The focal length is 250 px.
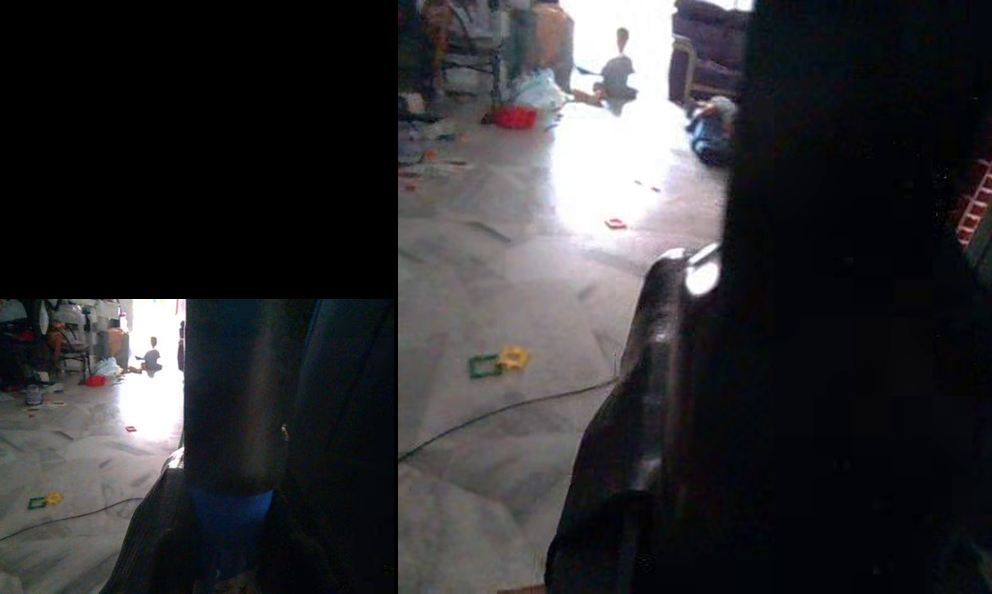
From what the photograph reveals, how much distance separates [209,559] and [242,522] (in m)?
0.015

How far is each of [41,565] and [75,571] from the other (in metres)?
0.133

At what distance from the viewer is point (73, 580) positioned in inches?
35.10

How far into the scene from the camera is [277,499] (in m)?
0.065

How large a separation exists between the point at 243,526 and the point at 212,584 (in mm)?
20

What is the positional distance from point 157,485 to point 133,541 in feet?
0.051

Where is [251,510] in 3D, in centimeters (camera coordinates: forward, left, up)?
(6.1, -1.4, -1.6)

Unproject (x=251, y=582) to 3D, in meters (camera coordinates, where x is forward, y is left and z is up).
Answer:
(0.067, -0.015, -0.038)

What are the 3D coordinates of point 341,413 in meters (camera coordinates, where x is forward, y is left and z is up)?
(0.628, -0.363, 0.075)

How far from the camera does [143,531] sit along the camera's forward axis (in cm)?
5.9

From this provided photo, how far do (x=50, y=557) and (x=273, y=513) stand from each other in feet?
3.748

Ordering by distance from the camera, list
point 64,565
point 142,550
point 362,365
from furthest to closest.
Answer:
point 64,565 > point 362,365 > point 142,550

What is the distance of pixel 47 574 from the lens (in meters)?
0.903

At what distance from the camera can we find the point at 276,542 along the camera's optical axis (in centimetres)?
6.3

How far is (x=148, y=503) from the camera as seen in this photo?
6.6 centimetres

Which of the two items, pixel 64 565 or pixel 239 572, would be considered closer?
pixel 239 572

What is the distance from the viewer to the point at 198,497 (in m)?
0.063

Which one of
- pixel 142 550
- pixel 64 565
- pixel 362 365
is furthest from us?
pixel 64 565

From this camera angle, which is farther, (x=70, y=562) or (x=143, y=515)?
(x=70, y=562)

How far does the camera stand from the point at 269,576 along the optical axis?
6.4 centimetres

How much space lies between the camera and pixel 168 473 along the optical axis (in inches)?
2.74

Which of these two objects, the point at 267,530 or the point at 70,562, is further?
the point at 70,562
